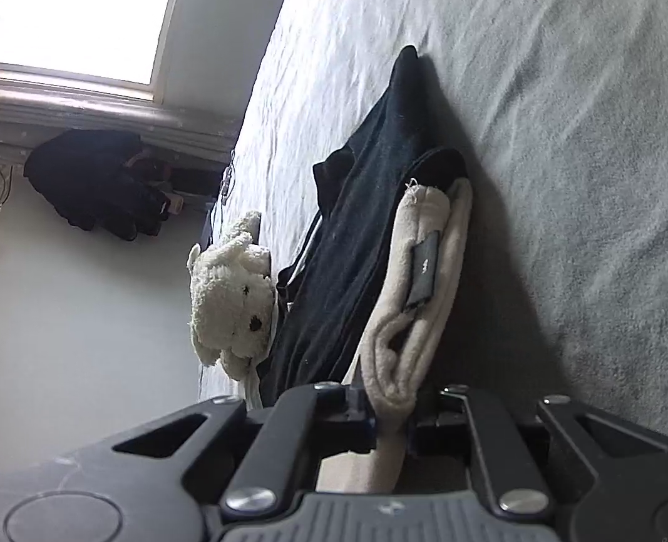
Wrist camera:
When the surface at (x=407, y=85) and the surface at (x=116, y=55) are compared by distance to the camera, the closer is the surface at (x=407, y=85).
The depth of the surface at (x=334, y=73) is 0.52 metres.
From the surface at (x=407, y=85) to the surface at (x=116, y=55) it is 2.76 metres.
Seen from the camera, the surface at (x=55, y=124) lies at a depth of 2.32 metres.
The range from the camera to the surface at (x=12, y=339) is 1.92 metres.
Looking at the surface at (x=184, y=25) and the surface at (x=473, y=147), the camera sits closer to the surface at (x=473, y=147).
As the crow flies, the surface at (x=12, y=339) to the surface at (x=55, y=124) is 1.26 metres.
